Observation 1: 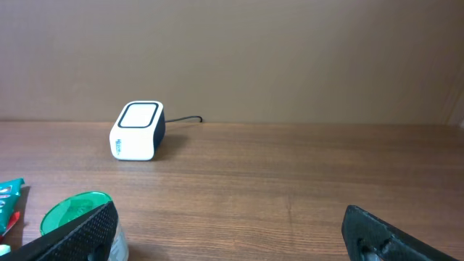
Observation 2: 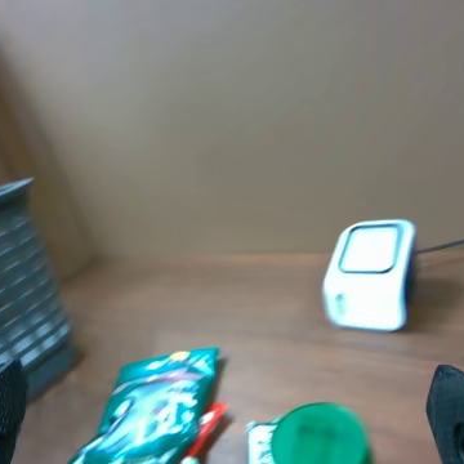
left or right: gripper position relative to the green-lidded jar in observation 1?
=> right
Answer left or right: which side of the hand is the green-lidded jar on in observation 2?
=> right
